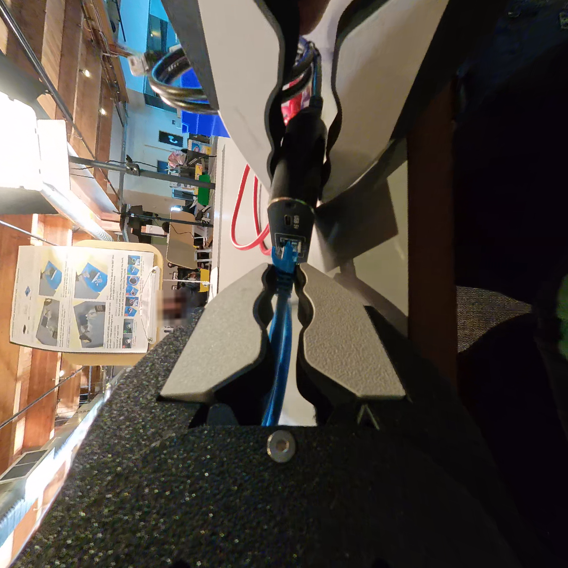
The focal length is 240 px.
Of the pair the silver screw at (280, 445) and the spot at (389, 189), the one farther out is the spot at (389, 189).
In this photo, of the spot at (311, 368) and the spot at (70, 76), the one closer to the camera is the spot at (311, 368).
The spot at (366, 361) has a depth from the camera of seventy-two millimetres.
The camera sees the spot at (23, 529) at a depth of three thousand seven hundred forty-five millimetres.
